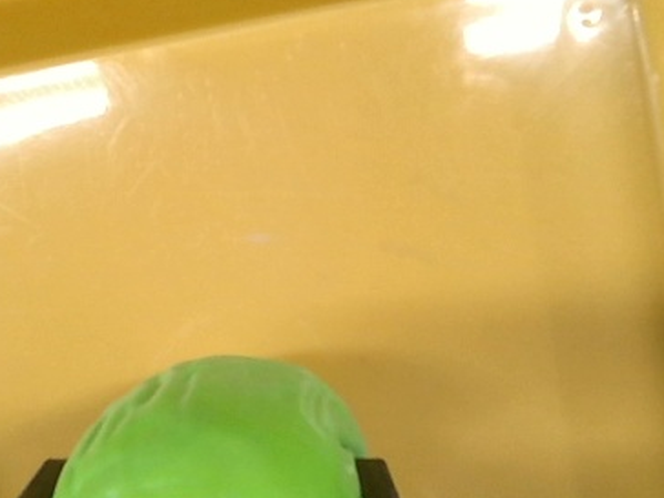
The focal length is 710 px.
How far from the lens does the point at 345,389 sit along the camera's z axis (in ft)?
0.685

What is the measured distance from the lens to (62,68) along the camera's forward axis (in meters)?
0.197

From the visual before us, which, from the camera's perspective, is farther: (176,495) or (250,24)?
(250,24)

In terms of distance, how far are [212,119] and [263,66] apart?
2.1cm

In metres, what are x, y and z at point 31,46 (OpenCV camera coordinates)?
(-0.085, -0.057, 0.190)

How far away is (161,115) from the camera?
0.658 ft

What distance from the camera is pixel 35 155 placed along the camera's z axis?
0.646 ft

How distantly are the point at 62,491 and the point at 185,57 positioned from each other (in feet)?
0.416

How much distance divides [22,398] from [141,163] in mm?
78

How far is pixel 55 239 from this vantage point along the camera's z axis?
19.8 centimetres

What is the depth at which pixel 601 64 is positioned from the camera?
0.699 feet

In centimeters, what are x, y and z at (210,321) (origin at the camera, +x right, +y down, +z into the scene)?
(-3.6, 2.1, 20.4)

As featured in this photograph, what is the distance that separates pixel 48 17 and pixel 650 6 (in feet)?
0.544

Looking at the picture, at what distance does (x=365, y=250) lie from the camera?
208 mm

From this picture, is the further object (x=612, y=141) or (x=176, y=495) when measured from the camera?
(x=612, y=141)

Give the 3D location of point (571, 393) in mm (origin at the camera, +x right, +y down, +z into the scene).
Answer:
(69, 42, 215)

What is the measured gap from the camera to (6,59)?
192 millimetres

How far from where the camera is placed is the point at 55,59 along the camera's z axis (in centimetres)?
19.7

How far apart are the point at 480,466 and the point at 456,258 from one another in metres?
0.062
